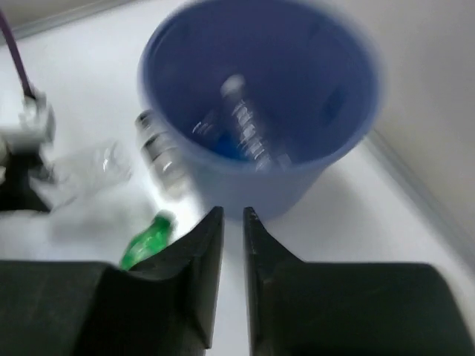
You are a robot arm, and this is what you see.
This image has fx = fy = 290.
For the fingertips to be even with the bin at (297, 174), the arm must advance 98mm.
Lining my fingers up with the bin at (297, 174) takes a sideways move of 55mm to the right.
